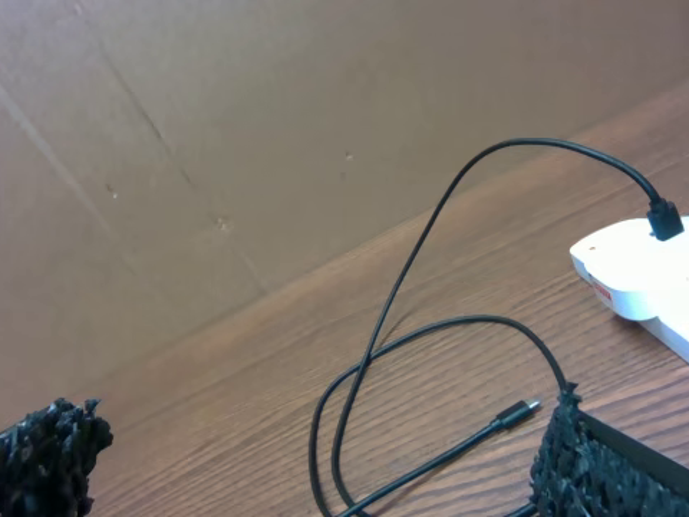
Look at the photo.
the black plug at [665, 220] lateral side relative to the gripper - Right.
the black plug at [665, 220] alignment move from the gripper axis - Right 0.199 metres and down 0.021 metres.
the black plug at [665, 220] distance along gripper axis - 0.183 metres.
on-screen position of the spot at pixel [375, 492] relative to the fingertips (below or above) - Below.
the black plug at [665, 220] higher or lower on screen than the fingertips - Higher.
